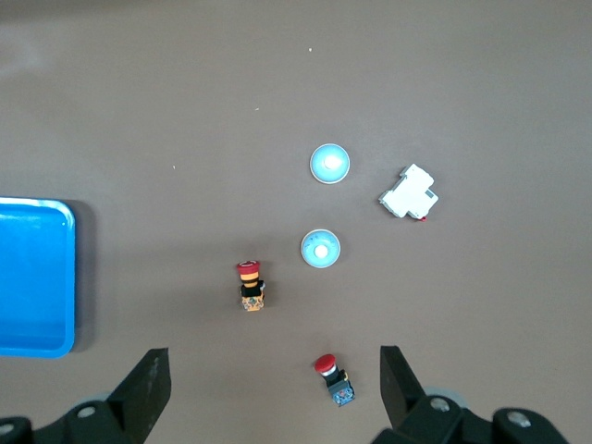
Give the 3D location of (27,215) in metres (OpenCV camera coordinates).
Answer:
(-0.462, -0.014, 0.604)

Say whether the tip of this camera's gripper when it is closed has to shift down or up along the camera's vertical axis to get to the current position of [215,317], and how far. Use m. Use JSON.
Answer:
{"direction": "down", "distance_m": 0.101}

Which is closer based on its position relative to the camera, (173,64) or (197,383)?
(173,64)

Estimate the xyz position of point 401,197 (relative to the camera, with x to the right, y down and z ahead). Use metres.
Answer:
(0.160, -0.040, 0.551)

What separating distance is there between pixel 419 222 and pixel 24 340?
70.5cm

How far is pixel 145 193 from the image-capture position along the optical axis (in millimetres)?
599

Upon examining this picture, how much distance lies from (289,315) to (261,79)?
39.5 centimetres

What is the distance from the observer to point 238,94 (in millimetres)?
582

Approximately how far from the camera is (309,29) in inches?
22.47

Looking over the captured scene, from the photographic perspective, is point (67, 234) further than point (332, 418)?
No

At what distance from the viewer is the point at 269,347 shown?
0.61m

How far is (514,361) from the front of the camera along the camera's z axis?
599 mm

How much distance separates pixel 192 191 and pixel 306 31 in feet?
1.04

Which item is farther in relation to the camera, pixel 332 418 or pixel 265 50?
pixel 332 418

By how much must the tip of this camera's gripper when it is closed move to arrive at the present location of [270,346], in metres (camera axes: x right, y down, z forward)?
(-0.036, 0.150, 0.447)

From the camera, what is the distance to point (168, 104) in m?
0.59

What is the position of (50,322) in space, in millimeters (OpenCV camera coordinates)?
(-432, 173, 618)

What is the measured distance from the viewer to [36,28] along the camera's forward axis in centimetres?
58.4

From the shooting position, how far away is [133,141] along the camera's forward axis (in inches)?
23.34

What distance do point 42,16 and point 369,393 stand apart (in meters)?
0.83

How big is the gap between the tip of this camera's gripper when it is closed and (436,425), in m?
0.08

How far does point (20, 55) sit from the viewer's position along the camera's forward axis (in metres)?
0.59

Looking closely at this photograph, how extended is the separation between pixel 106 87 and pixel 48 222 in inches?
9.81

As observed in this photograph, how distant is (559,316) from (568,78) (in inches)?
15.26

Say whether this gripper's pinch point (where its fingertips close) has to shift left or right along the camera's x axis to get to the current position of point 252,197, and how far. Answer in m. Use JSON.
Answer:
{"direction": "left", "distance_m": 0.064}
